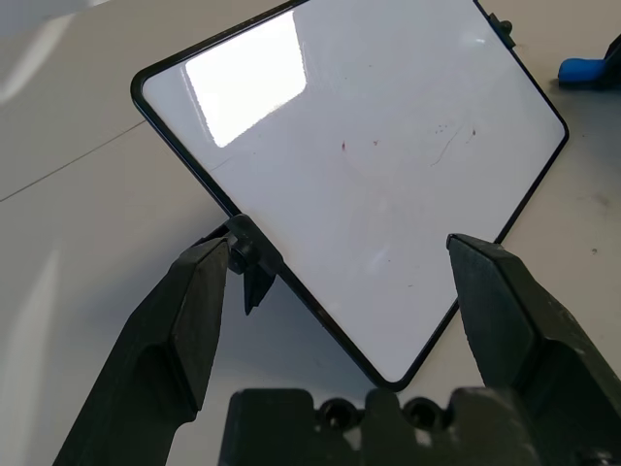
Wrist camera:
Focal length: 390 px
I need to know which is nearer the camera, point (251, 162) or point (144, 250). From the camera's viewpoint, the closer of point (251, 162) and point (144, 250) is point (251, 162).
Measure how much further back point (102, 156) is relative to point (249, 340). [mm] The difference in camera distance, point (102, 156) minus point (249, 340), is 117 millimeters.
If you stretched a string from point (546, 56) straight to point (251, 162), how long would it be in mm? In the real scene, point (546, 56) and point (251, 162) are separated by 253 millimeters, point to point.
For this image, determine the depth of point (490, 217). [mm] Looking through the camera, point (490, 217) is about 155 millimeters away.
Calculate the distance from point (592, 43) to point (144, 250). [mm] Taking depth into account, point (592, 43) and point (144, 250) are 336 millimeters apart.
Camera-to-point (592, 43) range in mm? From the lens, point (592, 43) is about 269 millimeters away.
